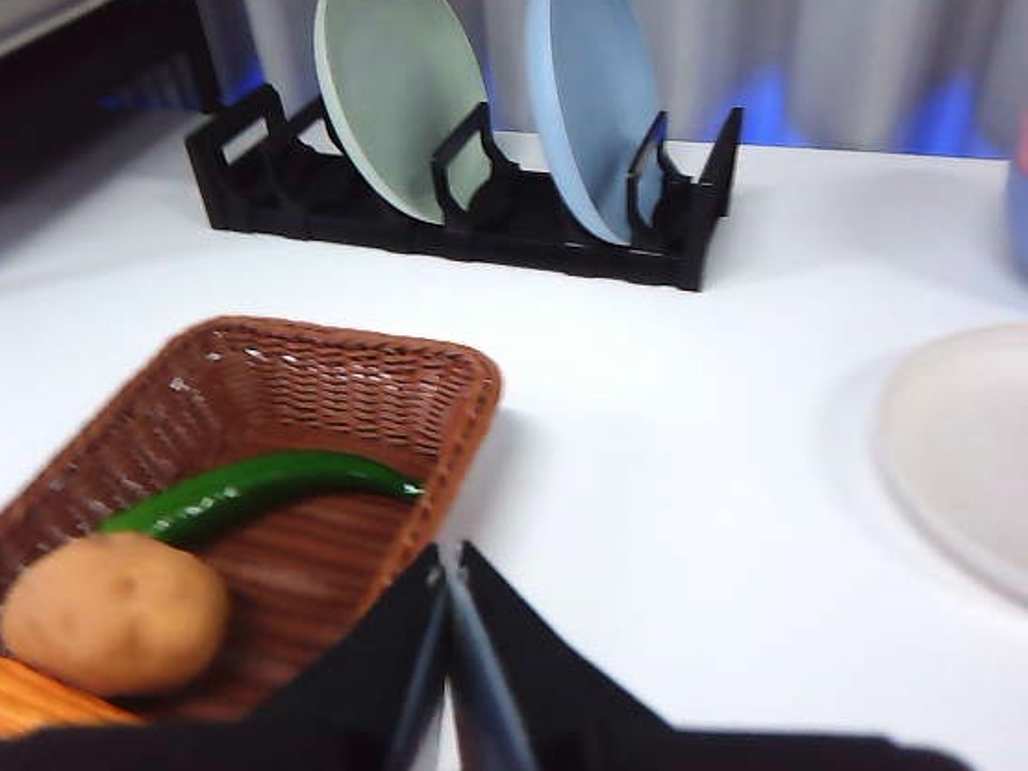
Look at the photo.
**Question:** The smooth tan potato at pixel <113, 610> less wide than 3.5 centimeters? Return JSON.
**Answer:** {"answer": false}

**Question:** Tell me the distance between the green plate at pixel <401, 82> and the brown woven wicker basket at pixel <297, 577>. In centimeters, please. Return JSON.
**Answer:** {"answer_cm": 41.1}

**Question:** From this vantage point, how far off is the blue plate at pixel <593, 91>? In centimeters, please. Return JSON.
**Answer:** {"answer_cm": 60.1}

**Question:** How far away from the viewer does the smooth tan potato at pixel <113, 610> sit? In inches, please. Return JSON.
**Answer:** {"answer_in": 12.8}

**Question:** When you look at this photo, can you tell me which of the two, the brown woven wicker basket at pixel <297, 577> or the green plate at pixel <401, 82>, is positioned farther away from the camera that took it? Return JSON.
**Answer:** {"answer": "green plate"}

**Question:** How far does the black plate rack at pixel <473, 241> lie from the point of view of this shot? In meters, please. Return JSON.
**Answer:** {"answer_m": 0.627}

